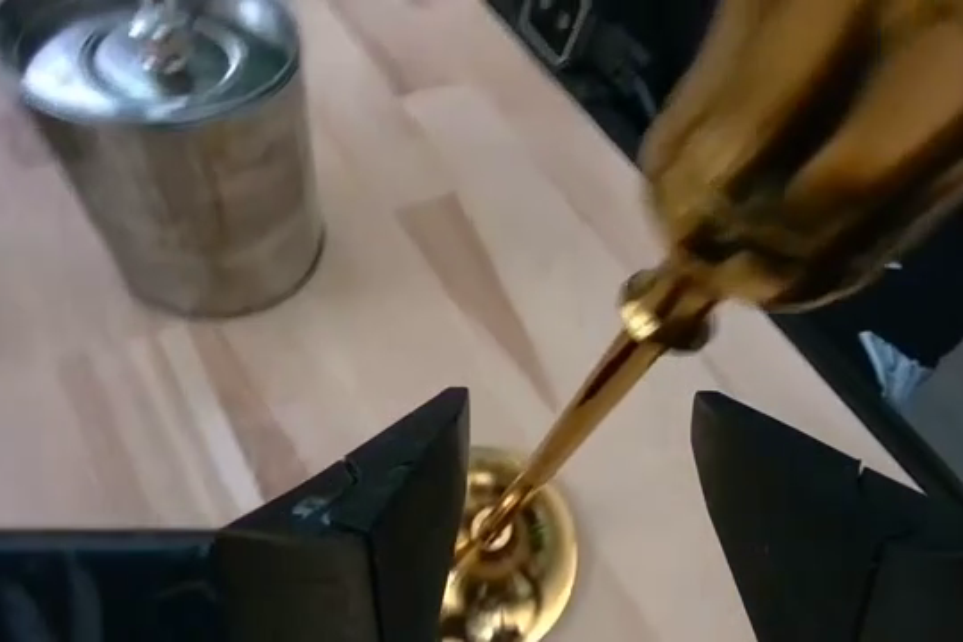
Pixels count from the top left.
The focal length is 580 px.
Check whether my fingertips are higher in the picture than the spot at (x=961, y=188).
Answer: Nope.
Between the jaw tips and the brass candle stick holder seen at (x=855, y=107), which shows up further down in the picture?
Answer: The jaw tips are further down in the picture.
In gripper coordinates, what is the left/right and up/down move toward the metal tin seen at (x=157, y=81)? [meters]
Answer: Shift 0.113 meters to the left and 0.065 meters up.
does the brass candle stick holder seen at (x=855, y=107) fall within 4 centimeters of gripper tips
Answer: nope
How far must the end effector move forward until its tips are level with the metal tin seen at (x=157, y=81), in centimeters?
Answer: The metal tin seen at (x=157, y=81): 7.3 centimeters.
